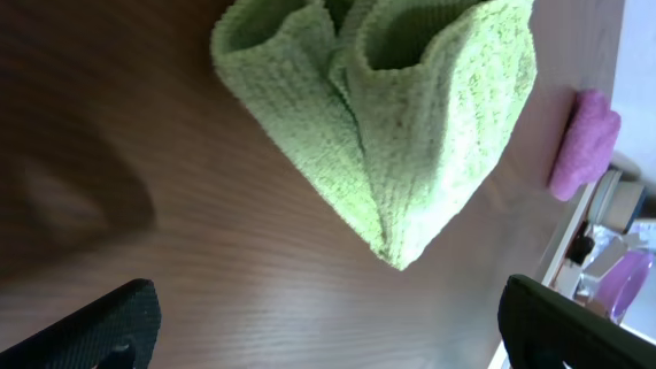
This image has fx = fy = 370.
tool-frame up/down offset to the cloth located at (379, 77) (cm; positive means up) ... +5.0
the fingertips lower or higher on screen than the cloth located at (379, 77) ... lower
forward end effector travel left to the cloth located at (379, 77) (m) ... 0.025
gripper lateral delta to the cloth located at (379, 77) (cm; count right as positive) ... +1.6
